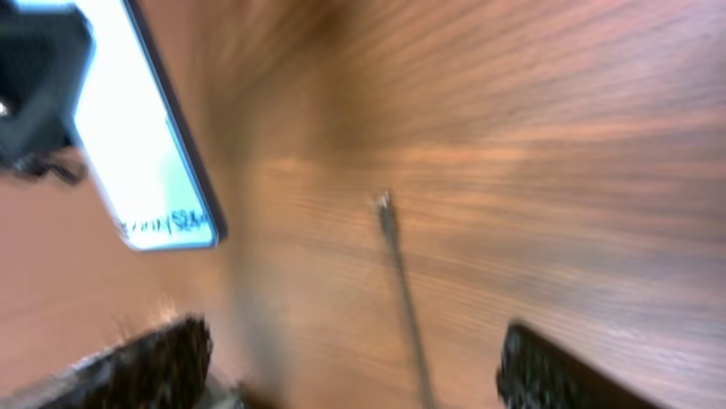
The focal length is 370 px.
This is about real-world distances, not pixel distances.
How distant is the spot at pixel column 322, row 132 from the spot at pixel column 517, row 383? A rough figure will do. about 22cm
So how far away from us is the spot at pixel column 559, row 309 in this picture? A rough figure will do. about 18cm
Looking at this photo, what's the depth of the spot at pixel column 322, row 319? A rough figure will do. about 35cm
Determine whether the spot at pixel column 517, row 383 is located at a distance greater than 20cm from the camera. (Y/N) N
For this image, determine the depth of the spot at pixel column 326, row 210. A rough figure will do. about 30cm
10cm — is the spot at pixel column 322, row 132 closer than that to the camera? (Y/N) N
